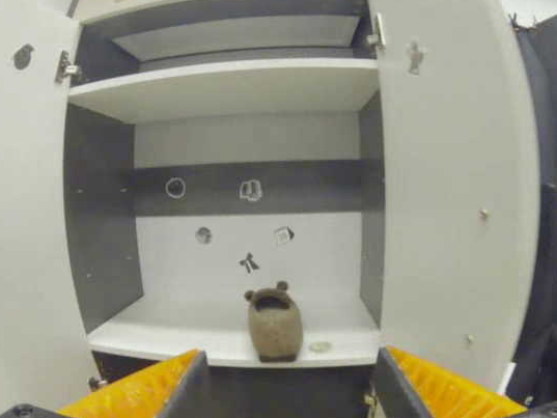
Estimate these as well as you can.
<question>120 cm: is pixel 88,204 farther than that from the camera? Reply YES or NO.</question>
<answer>NO</answer>
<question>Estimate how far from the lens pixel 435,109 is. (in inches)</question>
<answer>10.0 in</answer>
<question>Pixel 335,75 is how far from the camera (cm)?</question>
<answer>43.8 cm</answer>
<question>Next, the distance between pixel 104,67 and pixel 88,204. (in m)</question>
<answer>0.297 m</answer>
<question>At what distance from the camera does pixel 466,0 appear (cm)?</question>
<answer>16.1 cm</answer>
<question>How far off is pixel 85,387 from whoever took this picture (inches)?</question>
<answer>15.1 in</answer>
